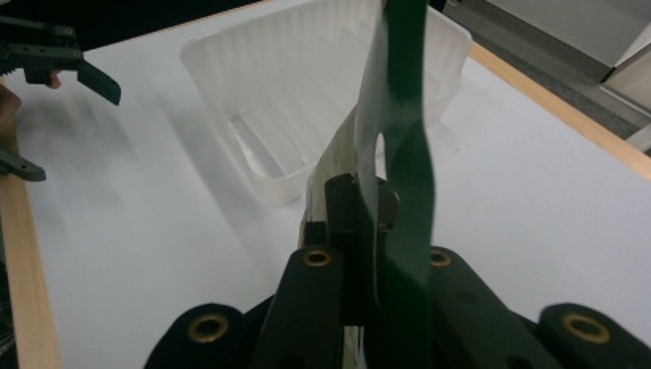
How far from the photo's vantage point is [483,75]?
16.63 inches

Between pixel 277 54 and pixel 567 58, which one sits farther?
pixel 567 58

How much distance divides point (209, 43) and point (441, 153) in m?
0.24

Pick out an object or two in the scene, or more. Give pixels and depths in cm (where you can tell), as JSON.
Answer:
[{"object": "container", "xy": [306, 88], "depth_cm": 38.8}, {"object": "film", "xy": [362, 223]}]

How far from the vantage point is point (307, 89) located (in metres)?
0.39

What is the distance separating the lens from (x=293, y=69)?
1.215 feet

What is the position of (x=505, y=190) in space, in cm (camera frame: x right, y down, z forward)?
(17.0, 0.5, 32.7)

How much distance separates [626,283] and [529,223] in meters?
0.08

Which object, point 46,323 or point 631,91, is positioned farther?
point 631,91

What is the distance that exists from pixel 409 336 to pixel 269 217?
0.821 ft

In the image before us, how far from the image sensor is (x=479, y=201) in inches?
12.55

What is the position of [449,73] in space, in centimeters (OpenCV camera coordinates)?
(12.3, -11.0, 34.3)

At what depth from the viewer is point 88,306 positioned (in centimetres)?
25.5

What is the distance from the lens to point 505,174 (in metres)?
0.34

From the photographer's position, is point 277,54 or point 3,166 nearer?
point 3,166

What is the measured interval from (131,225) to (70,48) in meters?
0.16

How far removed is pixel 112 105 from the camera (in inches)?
14.68

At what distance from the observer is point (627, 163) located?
35.7cm
